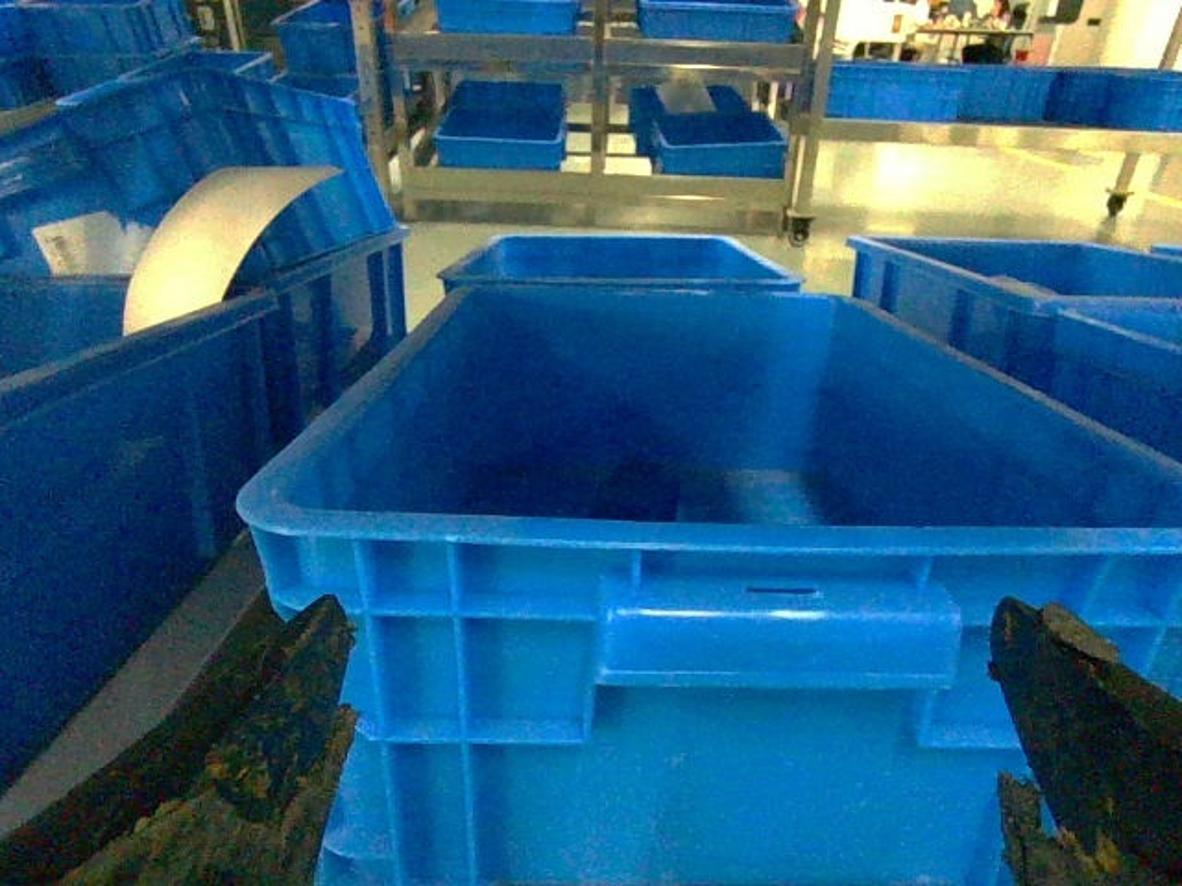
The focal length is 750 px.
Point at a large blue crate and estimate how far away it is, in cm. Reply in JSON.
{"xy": [573, 259], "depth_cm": 101.9}
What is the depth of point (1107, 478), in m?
0.292
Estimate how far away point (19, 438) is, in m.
0.314
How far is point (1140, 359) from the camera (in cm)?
48.3
